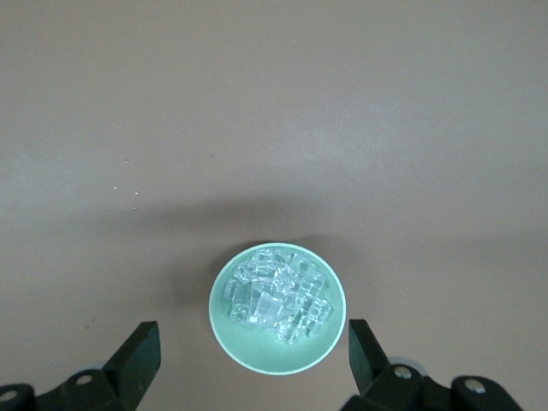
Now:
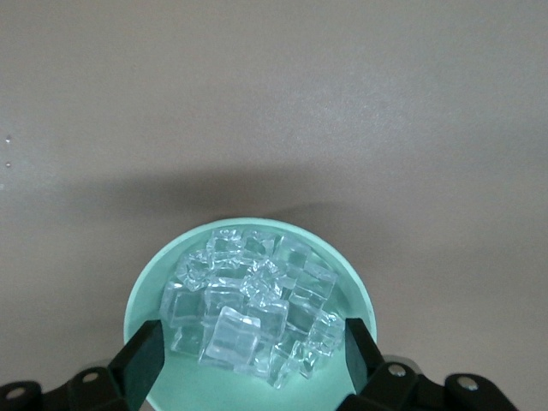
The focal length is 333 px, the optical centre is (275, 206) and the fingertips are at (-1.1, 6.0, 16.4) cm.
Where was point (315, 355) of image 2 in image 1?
[313, 322]
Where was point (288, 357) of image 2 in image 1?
[297, 326]
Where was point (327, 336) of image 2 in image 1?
[320, 312]
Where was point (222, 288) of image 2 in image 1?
[260, 282]
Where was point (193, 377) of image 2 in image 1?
[243, 335]
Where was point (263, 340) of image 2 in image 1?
[283, 312]
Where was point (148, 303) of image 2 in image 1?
[219, 290]
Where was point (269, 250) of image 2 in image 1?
[287, 261]
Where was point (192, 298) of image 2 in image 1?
[243, 287]
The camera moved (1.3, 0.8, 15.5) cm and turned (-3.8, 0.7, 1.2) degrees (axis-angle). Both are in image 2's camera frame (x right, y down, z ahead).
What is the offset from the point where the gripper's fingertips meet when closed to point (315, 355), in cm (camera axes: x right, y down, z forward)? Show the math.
Match in image 1: (313, 322)
Lens distortion: small
With the camera's turn undone = (313, 322) rotated by (3.8, -0.7, -1.2) degrees = (310, 297)
Shift in y = 297 - 355 = -58 px
Pixels from centre = 297 - 206 = 91 px
Depth = (focal length * move down - pixels from centre * move ahead) / shift = (333 * 0.8 - 91 * 15.5) / (-58) = (266.4 - 1410.5) / (-58) = -1144.1 / (-58) = 19.7 cm
Right of the camera = (x - centre x) * depth / focal length = (315 - 275) * 19.7 / 333 = 2.4 cm
Down from the camera = (y - centre y) * depth / focal length = (355 - 206) * 19.7 / 333 = 8.8 cm
From the fingertips = (right, down, depth) - fingertips = (2.4, 8.8, 19.7) - (-1.1, 6.0, 16.4) = (3.5, 2.8, 3.3) cm
Between the fingers? no
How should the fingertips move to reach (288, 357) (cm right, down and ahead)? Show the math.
Match in image 1: (297, 326)
Lens distortion: small
With the camera's turn undone = (297, 326) rotated by (3.8, -0.7, -1.2) degrees = (295, 301)
Shift in y = 301 - 357 = -56 px
Pixels from centre = 301 - 206 = 95 px
Depth = (focal length * move down - pixels from centre * move ahead) / shift = (333 * 0.8 - 95 * 15.5) / (-56) = (266.4 - 1472.5) / (-56) = -1206.1 / (-56) = 21.5 cm
Right of the camera = (x - centre x) * depth / focal length = (288 - 275) * 21.5 / 333 = 0.8 cm
Down from the camera = (y - centre y) * depth / focal length = (357 - 206) * 21.5 / 333 = 9.7 cm
From the fingertips = (right, down, depth) - fingertips = (0.8, 9.7, 21.5) - (-1.1, 6.0, 16.4) = (1.9, 3.7, 5.1) cm
Between the fingers? no
